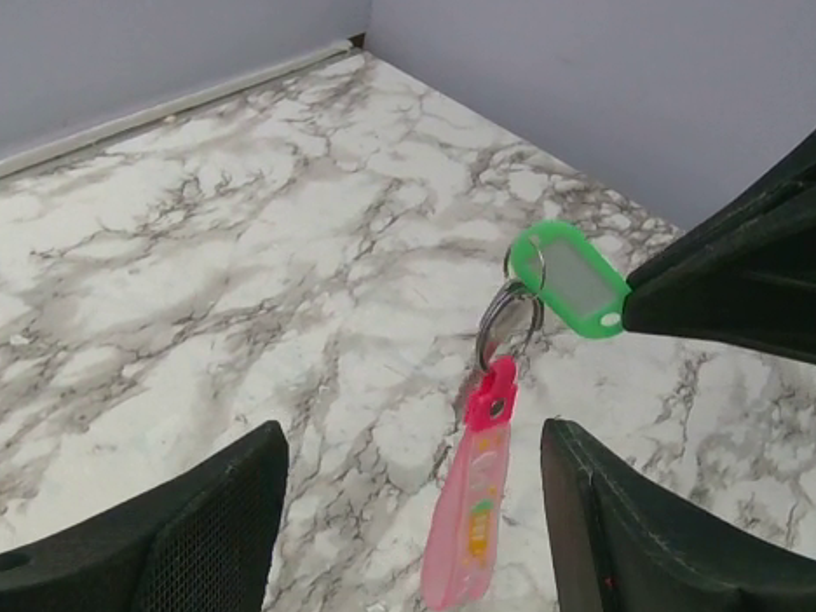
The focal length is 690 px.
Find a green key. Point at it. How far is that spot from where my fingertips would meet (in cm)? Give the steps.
Where the fingertips would meet: at (414, 436), depth ≈ 14.9 cm
Green key: at (555, 258), depth ≈ 19.5 cm
Forward = object depth − fingertip depth = 19.5 − 14.9 = 4.6 cm
Right of the fingertips ≈ 3.8 cm
Down from the fingertips ≈ -4.5 cm
Distance = √(forward² + right² + down²) = √(4.6² + 3.8² + (-4.5)²) = 7.5 cm
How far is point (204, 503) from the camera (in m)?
0.10
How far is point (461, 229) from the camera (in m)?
0.61
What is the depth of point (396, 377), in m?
0.48
